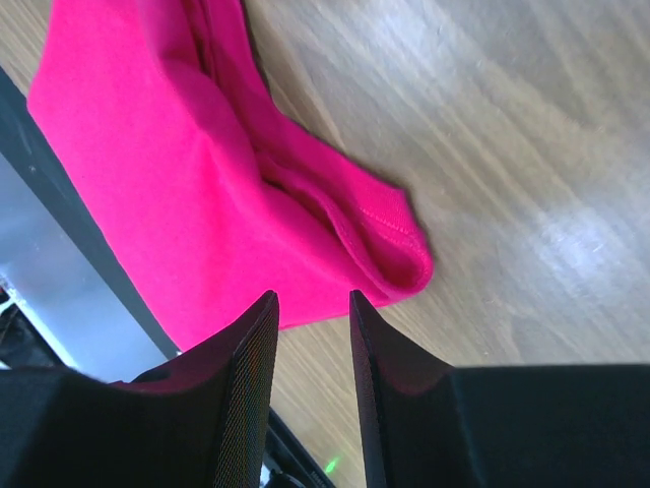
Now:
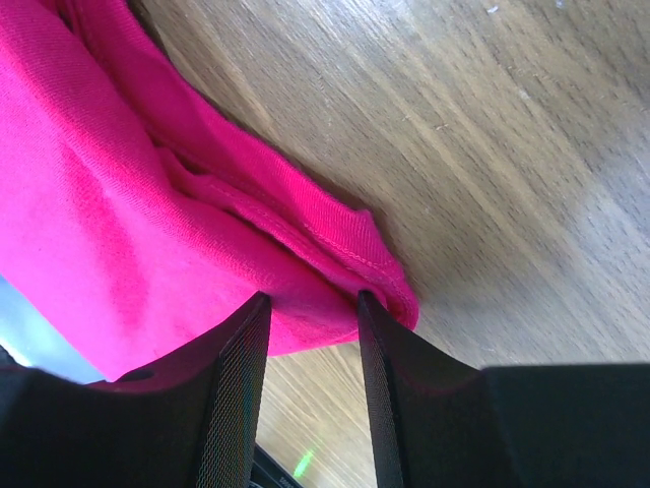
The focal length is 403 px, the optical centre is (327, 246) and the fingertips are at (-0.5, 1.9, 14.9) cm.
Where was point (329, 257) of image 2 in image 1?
[373, 227]
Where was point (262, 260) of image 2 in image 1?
[315, 237]
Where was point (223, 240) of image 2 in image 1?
[290, 221]
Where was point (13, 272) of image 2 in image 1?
[128, 252]
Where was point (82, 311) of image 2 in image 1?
[175, 283]
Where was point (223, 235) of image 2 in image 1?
[291, 217]
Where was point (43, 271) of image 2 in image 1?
[152, 249]
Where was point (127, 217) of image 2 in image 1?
[230, 200]
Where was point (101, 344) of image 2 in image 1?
[182, 314]
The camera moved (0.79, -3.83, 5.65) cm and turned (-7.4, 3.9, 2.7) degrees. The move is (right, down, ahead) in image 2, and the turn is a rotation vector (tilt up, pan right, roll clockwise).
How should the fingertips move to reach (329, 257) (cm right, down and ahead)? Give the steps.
Match in image 1: (373, 227)
Lens distortion: small
Without the rotation = (373, 227) rotated by (7.4, -3.9, -2.7) degrees = (344, 173)
Parallax in y = 173 − 257 = -84 px
Pixels from centre = 173 − 246 = -73 px
Depth = (focal length × move down − pixels from centre × move ahead) / parallax = (403 × (-3.83) − (-73) × 5.65) / (-84) = (-1543.49 − (-412.45)) / (-84) = -1131.04 / (-84) = 13.5 cm
Right of the camera = (x − centre x) × depth / focal length = (329 − 327) × 13.5 / 403 = 0.1 cm
Down from the camera = (y − centre y) × depth / focal length = (257 − 246) × 13.5 / 403 = 0.4 cm
Offset = (right, down, depth) − fingertips = (0.1, 0.4, 13.5) − (-0.5, 1.9, 14.9) = (0.6, -1.5, -1.4) cm
Is that point where the fingertips would close? no
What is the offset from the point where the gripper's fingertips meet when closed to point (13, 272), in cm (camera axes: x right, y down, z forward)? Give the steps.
Match in image 1: (128, 252)
Lens distortion: small
Without the rotation = (128, 252) rotated by (7.4, -3.9, -2.7) degrees = (91, 209)
Parallax in x = 91 − 13 = 78 px
Pixels from centre = 91 − 327 = -236 px
Depth = (focal length × move right − pixels from centre × move ahead) / parallax = (403 × 0.79 − (-236) × 5.65) / 78 = (318.37 − (-1333.4)) / 78 = 1651.77 / 78 = 21.2 cm
Right of the camera ≈ -16.7 cm
Down from the camera ≈ 1.4 cm
Offset = (right, down, depth) − fingertips = (-16.7, 1.4, 21.2) − (-0.5, 1.9, 14.9) = (-16.2, -0.5, 6.3) cm
Is that point where the fingertips would close? no
